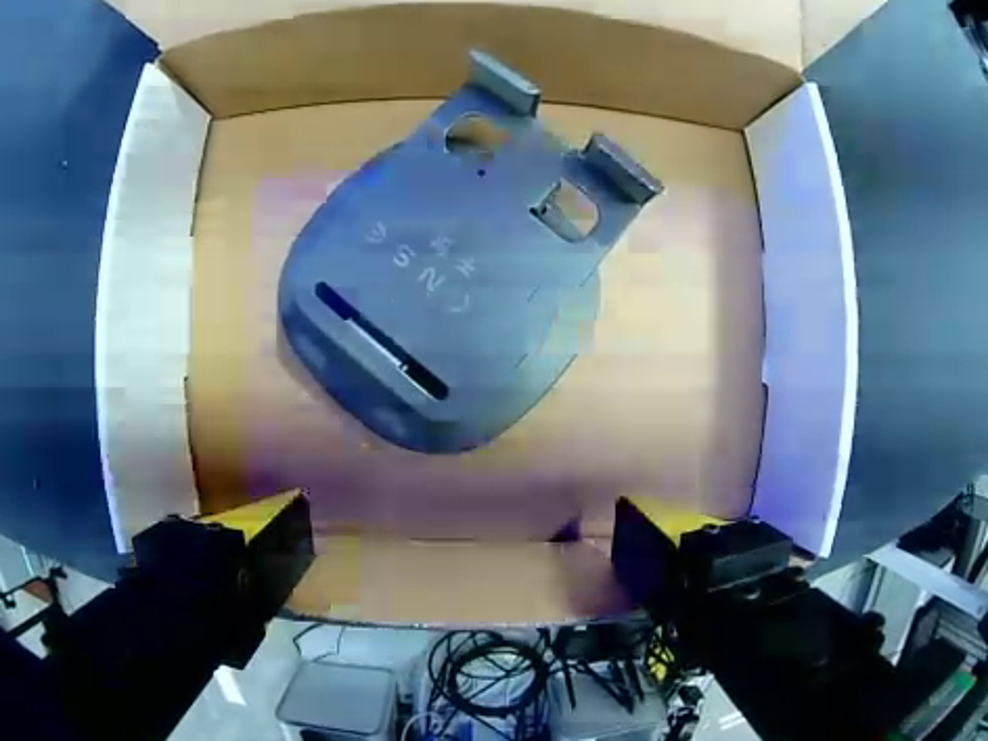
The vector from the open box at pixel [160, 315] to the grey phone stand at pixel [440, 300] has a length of 8.6 centimetres.
